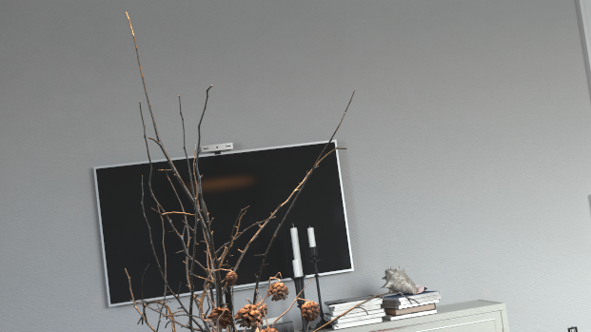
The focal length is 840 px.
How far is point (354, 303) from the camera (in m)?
3.51
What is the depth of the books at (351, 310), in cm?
351.0
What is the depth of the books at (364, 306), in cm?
351.7
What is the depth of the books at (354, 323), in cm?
351.5
